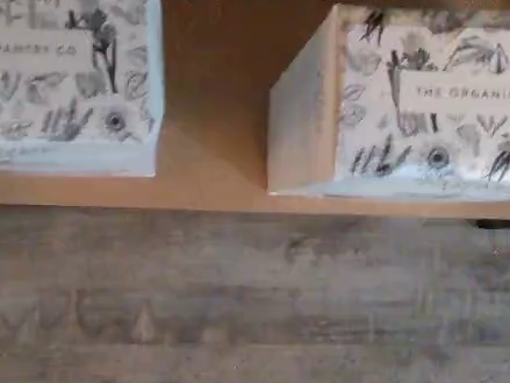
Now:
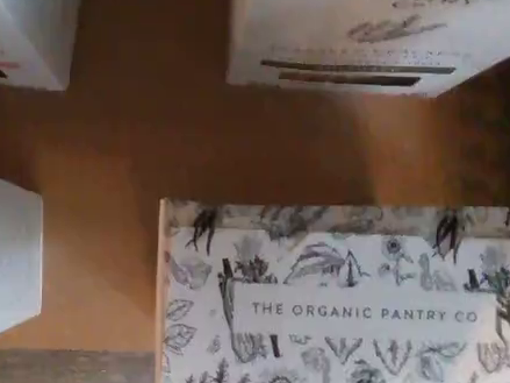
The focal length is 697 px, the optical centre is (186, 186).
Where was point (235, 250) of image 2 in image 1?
[401, 43]
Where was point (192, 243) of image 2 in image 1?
[365, 38]
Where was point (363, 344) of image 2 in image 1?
[507, 120]
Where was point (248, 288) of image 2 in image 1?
[412, 74]
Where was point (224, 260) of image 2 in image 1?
[393, 51]
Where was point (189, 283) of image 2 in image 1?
[362, 71]
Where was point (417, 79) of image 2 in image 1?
out of view
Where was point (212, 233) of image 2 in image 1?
[382, 29]
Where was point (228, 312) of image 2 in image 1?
[395, 94]
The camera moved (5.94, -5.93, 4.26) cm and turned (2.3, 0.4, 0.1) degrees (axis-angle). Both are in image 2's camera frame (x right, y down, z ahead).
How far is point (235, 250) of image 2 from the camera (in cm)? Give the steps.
Match in image 1: (401, 43)
Lens distortion: small
Corrected for the turn = (401, 43) rotated by (-2.3, -0.4, -0.1) degrees = (394, 72)
Disparity in y = 72 − 250 = -178 px
Pixels from centre = 72 − 186 = -114 px
Depth = (focal length × move down − pixels from centre × move ahead) / disparity = (697 × (-5.93) − (-114) × 4.26) / (-178) = (-4133.21 − (-485.64)) / (-178) = -3647.57 / (-178) = 20.5 cm
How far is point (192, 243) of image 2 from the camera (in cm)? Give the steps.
Match in image 1: (365, 38)
Lens distortion: small
Corrected for the turn = (365, 38) rotated by (-2.3, -0.4, -0.1) degrees = (358, 67)
Disparity in y = 67 − 243 = -176 px
Pixels from centre = 67 − 186 = -119 px
Depth = (focal length × move down − pixels from centre × move ahead) / disparity = (697 × (-5.93) − (-119) × 4.26) / (-176) = (-4133.21 − (-506.94)) / (-176) = -3626.27 / (-176) = 20.6 cm
